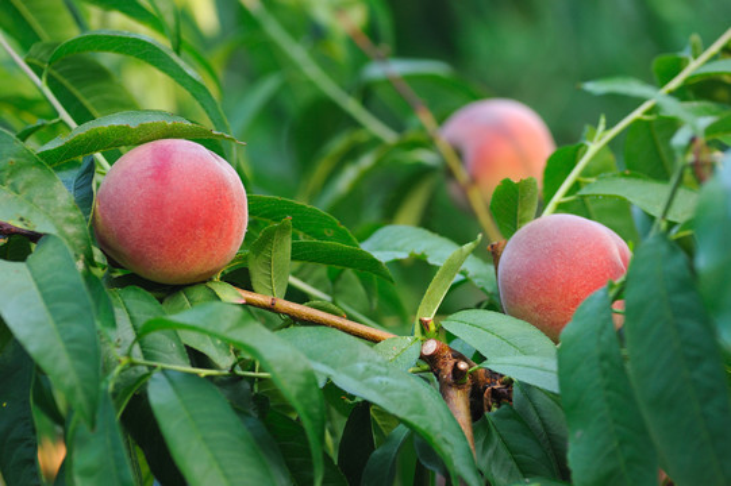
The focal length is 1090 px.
Operator: How do the peach at <170, 212> and the surface at <658, 382> compare, which is closer to the camera?
Robot: the surface at <658, 382>
Operator: How far apart are the green leaf at <123, 134> and the peach at <170, 212> in real space, point to point, in inches?
Robot: 1.6 in
Operator: how far away is the green leaf at <123, 134> from the camera in this shot
Give it in inches.
Robot: 19.0 in
Operator: Check: the surface at <227, 234> nearer than 33 in to camera? True or false?
Robot: true
